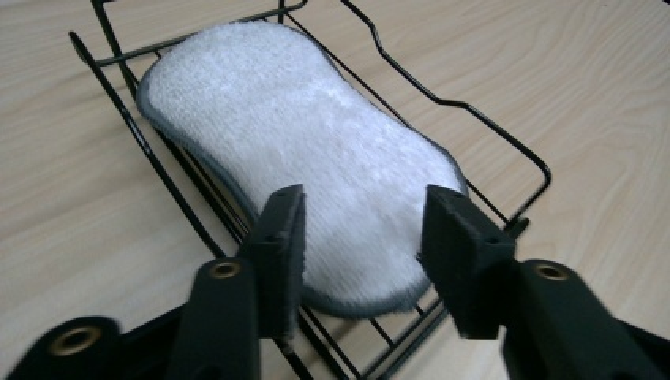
Depth estimate for the basket @ (x=511, y=138), please.
246mm.

Farther one, the surface at (x=530, y=224) or the surface at (x=550, y=154)?
The surface at (x=550, y=154).

What distance is the surface at (x=329, y=143) from the camera at?
148mm.

distance the surface at (x=550, y=154) and the basket @ (x=511, y=138)
37mm.

